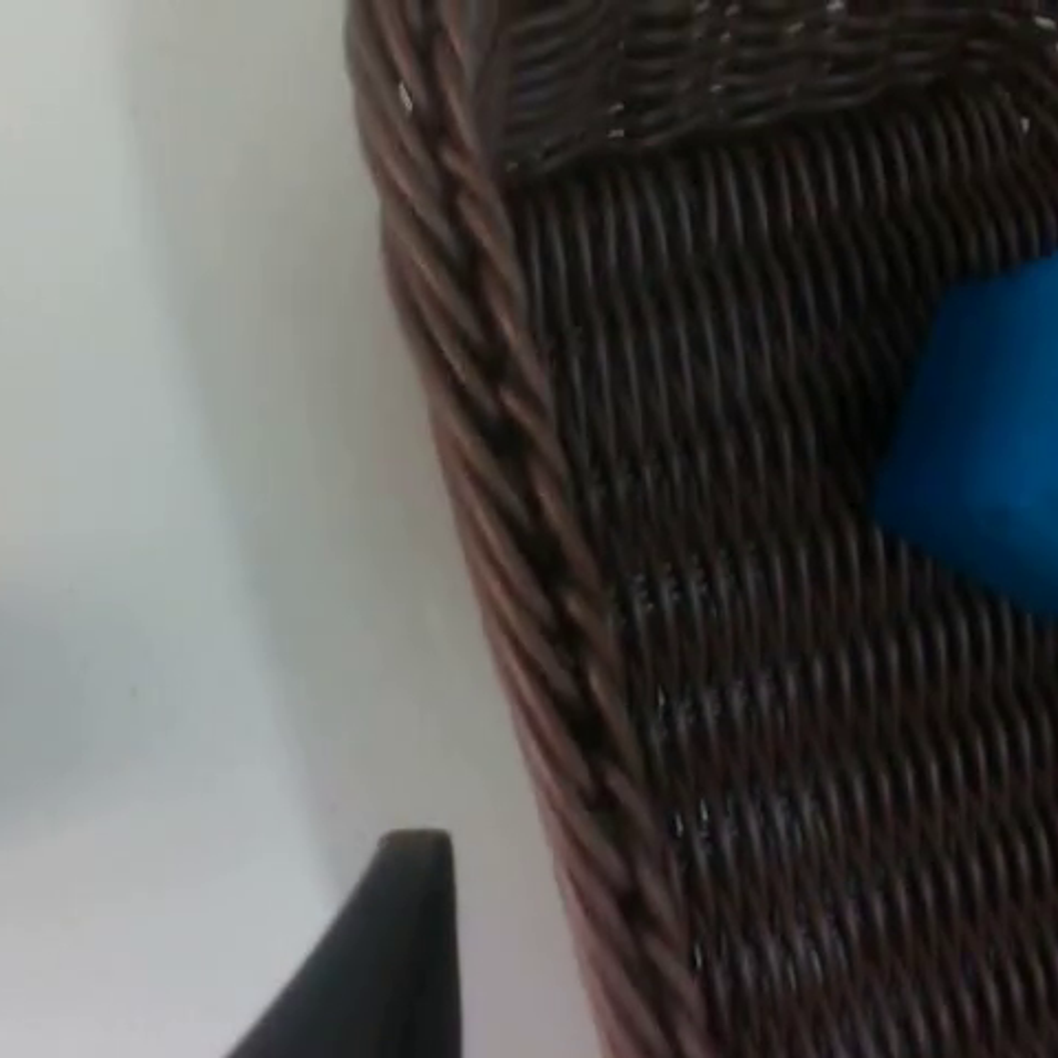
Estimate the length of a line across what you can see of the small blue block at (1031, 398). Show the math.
True size ≈ 6.6 cm
Opposite edges: (1031, 265), (1031, 609)
Size in the image = 609 - 265 = 344 px
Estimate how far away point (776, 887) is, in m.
0.252
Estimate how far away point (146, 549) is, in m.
0.229
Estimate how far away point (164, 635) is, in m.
0.229
